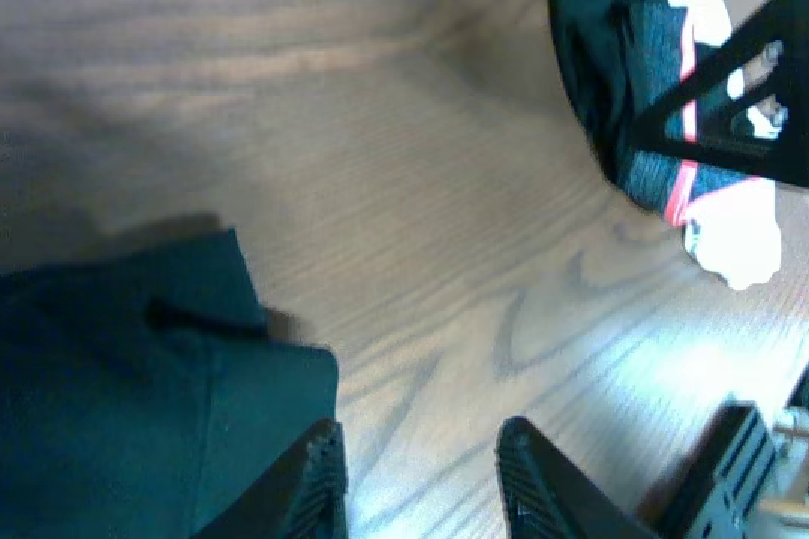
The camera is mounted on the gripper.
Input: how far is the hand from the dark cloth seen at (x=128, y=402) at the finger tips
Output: 16.2 centimeters
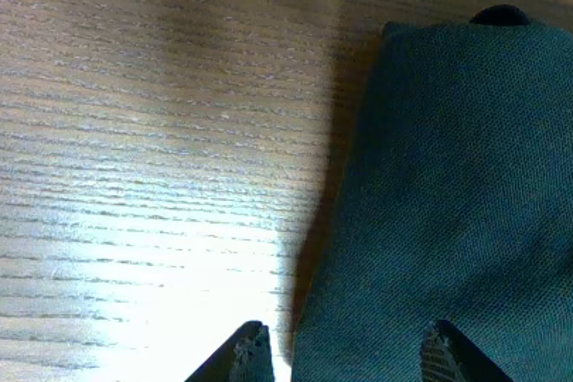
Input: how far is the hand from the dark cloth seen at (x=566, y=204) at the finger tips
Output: 9.7 centimeters
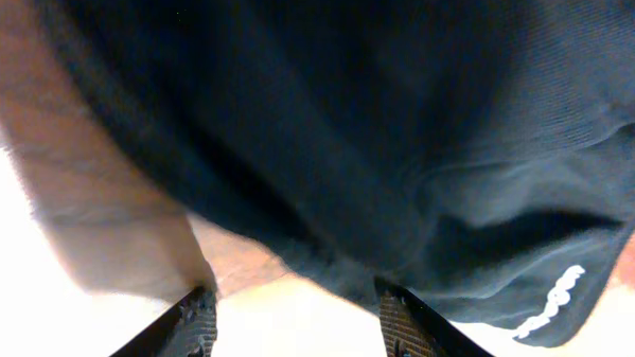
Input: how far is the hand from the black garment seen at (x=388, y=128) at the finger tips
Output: 5.4 centimeters
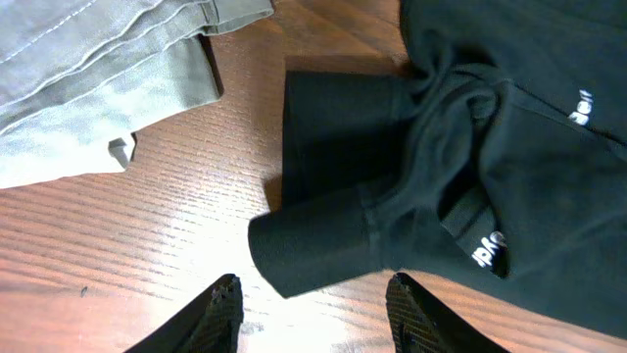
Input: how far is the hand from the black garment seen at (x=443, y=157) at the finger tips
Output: 12.8 centimeters
